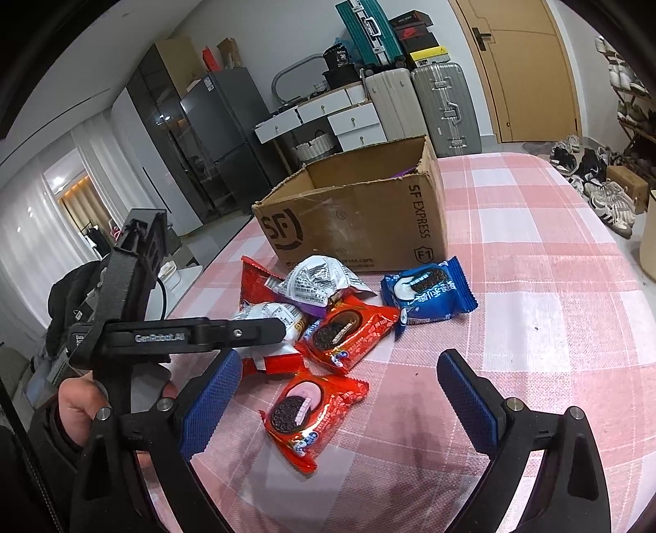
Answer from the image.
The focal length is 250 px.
the depth at point 425,300?
A. 21 centimeters
B. 36 centimeters
C. 61 centimeters
Answer:
A
Point 139,190 vs point 449,100: is the first one nearer the camera?
A. No
B. Yes
Answer:
A
Distance, point 374,402 to point 425,300?
A. 10 centimeters
B. 5 centimeters
C. 7 centimeters
Answer:
A
What's the depth of point 203,244 in this frame?
A. 282 centimeters
B. 492 centimeters
Answer:
A
Tell me the distance between the camera and point 374,402.
A. 40 centimeters
B. 4 centimeters
C. 9 centimeters
D. 19 centimeters
Answer:
D
camera to point 411,245 distance pls
A. 12 centimeters
B. 26 centimeters
Answer:
B
What's the depth to point 304,112?
A. 279 centimeters
B. 181 centimeters
Answer:
B
